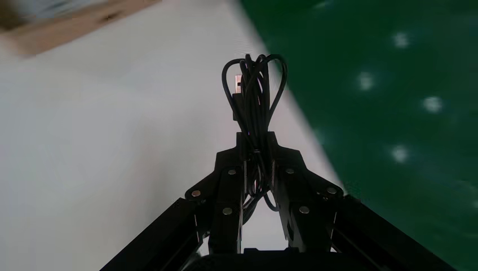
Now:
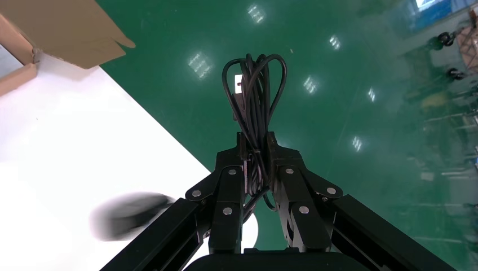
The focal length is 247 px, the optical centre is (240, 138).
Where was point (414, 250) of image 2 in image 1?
on the gripper
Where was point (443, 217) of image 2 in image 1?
out of view
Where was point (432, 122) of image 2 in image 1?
out of view
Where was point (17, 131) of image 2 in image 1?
[145, 60]
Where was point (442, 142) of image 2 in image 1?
out of view
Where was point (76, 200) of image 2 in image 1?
[187, 150]
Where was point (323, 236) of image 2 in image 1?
on the gripper
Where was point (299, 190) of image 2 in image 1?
on the gripper
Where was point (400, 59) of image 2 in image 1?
out of view
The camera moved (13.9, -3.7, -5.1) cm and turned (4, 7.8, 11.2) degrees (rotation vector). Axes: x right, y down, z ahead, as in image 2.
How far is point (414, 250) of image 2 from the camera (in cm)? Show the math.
Match in image 1: it moves with the camera, so can't triangulate
Estimated depth: about 7.2 cm
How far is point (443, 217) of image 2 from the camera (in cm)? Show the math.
Match in image 1: out of view, so can't triangulate
Estimated depth: about 138.0 cm
